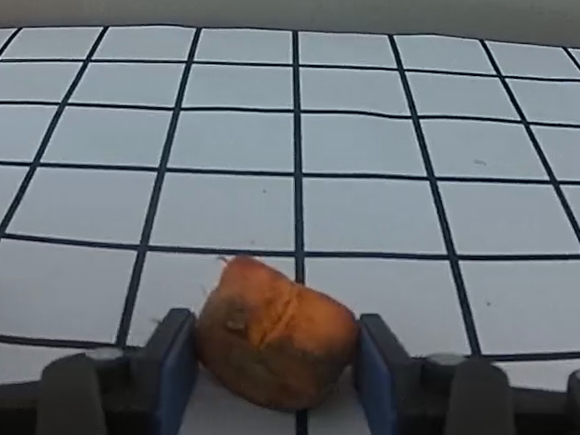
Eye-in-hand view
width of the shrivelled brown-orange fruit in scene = 3.0 cm
